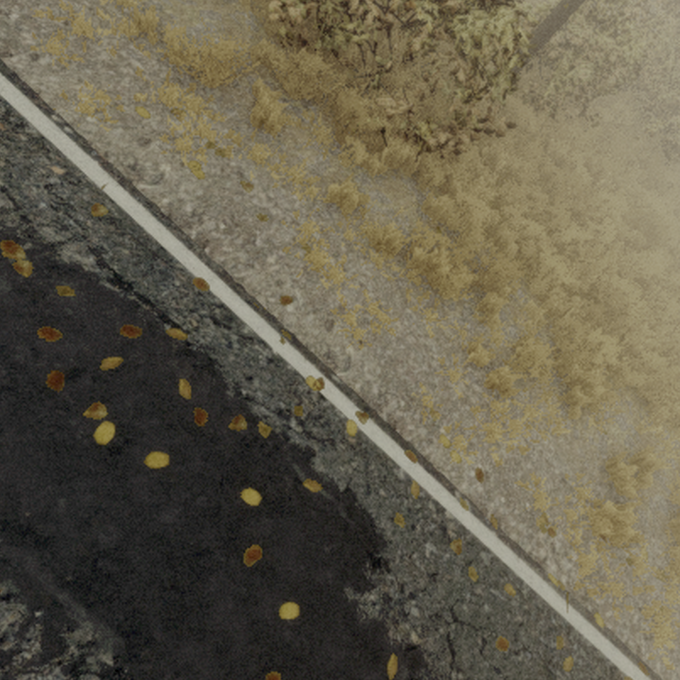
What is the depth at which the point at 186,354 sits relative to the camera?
4478mm

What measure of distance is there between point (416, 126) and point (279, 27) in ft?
7.52

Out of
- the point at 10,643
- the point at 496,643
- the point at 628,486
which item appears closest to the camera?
the point at 10,643

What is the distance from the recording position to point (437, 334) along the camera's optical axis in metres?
6.17

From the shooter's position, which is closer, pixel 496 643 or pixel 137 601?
pixel 137 601

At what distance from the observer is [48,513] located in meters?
3.59

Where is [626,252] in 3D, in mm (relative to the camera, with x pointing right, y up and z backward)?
(5155, 1569, -9097)

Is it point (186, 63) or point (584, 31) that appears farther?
point (584, 31)

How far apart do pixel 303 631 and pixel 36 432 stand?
2254mm

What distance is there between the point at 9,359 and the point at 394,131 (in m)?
5.22

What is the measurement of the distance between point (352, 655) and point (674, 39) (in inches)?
507

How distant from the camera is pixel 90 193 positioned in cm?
471

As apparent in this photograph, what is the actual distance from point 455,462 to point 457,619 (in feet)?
4.75

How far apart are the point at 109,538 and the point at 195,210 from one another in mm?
2976

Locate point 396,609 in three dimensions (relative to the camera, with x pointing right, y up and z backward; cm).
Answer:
(48, -214, -437)

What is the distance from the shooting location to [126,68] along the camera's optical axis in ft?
18.5

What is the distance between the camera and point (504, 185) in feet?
26.7

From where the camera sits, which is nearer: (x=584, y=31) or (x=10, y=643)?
(x=10, y=643)

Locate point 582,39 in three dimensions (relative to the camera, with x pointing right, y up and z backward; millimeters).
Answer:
(4047, 4995, -8383)

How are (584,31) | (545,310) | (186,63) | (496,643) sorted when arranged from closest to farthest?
(496,643) < (186,63) < (545,310) < (584,31)

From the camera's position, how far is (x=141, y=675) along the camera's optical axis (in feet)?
11.3

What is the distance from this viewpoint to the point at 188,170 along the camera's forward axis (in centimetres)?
549

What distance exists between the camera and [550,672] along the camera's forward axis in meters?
4.80
